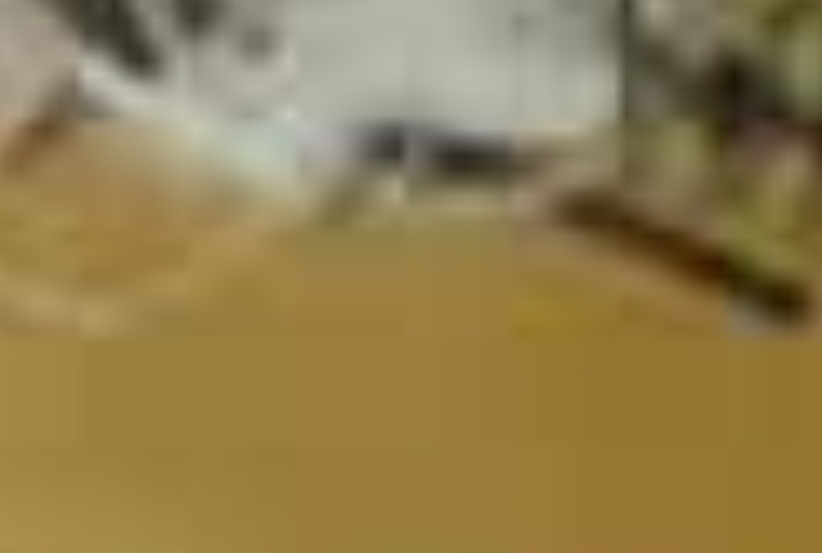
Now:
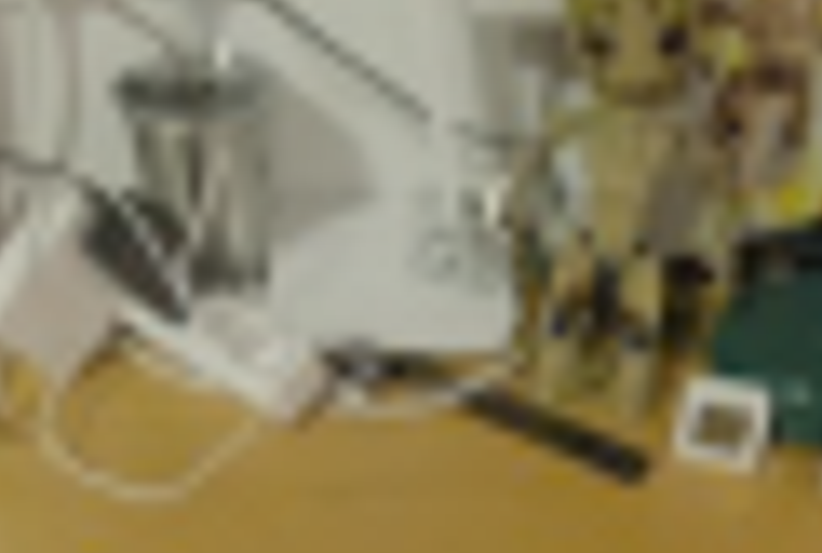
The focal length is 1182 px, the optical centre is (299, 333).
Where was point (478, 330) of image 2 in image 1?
[570, 111]
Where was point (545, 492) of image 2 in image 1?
[667, 336]
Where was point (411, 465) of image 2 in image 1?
[478, 287]
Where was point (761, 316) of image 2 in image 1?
out of view
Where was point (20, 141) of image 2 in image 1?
out of view
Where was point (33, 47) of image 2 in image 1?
out of view
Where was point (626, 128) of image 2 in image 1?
out of view
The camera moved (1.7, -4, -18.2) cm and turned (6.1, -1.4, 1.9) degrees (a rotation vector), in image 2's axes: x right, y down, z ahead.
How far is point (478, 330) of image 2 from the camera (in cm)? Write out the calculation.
In image 1: (570, 111)
Lens distortion: too large to triangulate
Estimated depth ≈ 62.9 cm
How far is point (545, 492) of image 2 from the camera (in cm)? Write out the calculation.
In image 1: (667, 336)
Lens distortion: too large to triangulate
Estimated depth ≈ 55.3 cm
